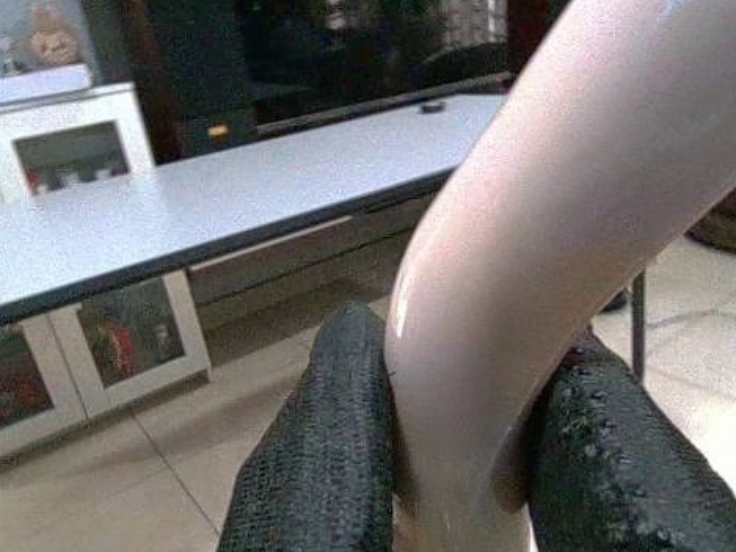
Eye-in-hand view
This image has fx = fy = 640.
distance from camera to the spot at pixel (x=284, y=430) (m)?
0.066 m.
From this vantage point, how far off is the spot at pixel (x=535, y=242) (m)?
0.064 m.
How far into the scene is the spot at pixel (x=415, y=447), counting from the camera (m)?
0.075 m.
